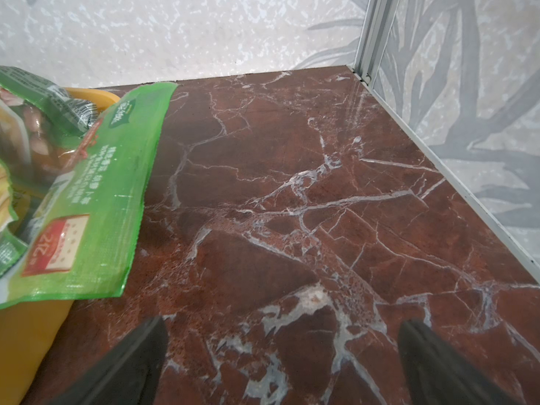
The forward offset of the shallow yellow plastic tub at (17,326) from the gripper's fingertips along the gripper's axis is 1.8 centimeters.
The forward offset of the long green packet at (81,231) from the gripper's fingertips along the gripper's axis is 2.4 centimeters.
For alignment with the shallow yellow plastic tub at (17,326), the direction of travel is left.
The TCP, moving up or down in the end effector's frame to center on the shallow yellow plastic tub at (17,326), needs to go 2.6 centimeters down.
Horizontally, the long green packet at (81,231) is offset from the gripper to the left.
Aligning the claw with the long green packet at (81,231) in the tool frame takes 8.6 centimeters left and 2.4 centimeters up.
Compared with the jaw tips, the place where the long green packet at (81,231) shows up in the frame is higher.
